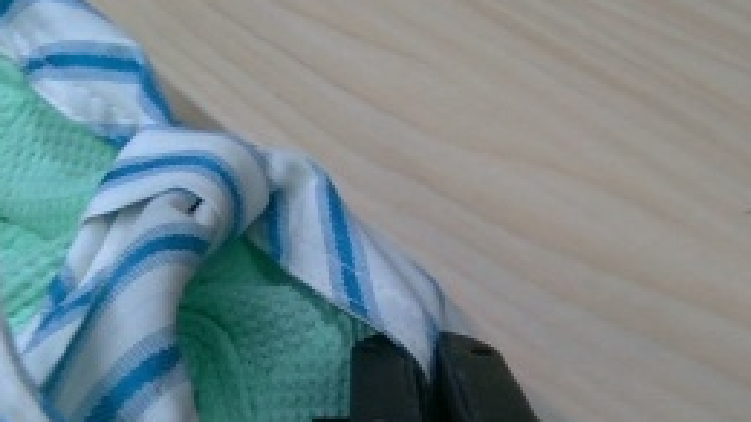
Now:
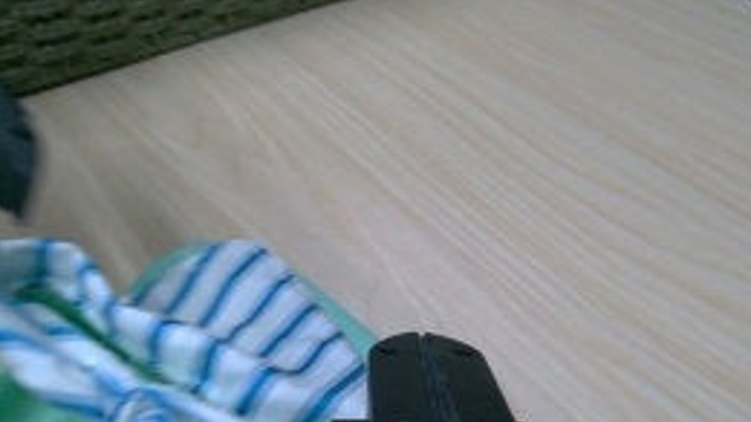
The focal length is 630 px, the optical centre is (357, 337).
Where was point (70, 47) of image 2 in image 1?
out of view
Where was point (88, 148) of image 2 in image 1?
out of view
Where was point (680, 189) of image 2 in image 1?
[475, 28]
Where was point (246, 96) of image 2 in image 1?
out of view
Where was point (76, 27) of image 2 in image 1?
out of view
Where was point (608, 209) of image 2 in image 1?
[359, 79]
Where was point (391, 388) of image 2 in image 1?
on the gripper
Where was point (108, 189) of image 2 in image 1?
out of view
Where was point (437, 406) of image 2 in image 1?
on the gripper
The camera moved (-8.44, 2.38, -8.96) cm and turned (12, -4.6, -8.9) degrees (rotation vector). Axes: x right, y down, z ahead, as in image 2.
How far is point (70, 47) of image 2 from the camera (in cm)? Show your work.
Match in image 1: out of view, so can't triangulate
Depth by eye ≈ 32.0 cm
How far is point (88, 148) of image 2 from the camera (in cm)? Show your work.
Match in image 1: out of view, so can't triangulate
Depth by eye ≈ 29.6 cm
